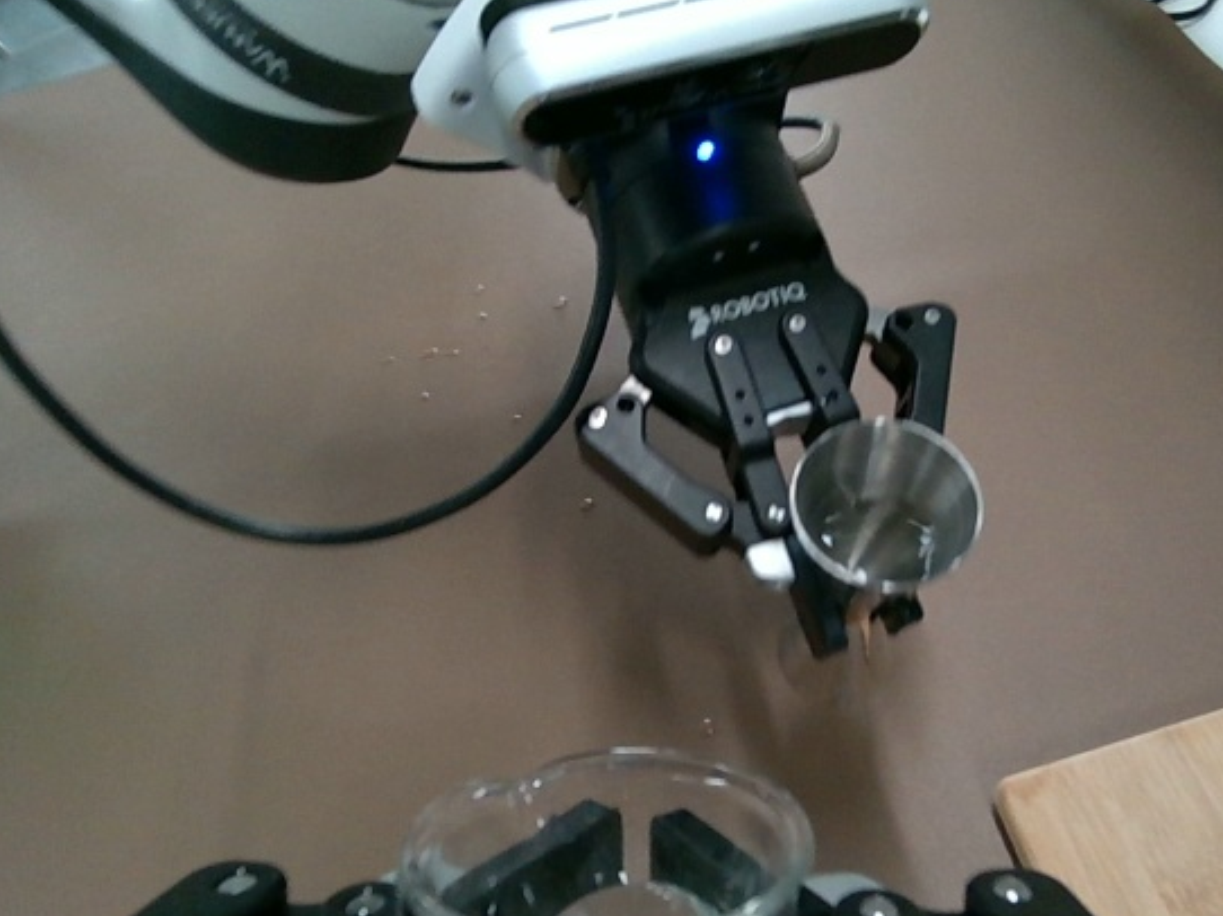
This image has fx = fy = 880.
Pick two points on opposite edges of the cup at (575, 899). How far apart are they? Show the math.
Real span: about 4.8 cm
Endpoints: (405, 899), (795, 899)
Span in pixels = 795 - 405 = 390 px
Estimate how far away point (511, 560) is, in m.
0.453
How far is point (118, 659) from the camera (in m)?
0.464
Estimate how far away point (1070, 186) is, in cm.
54.2
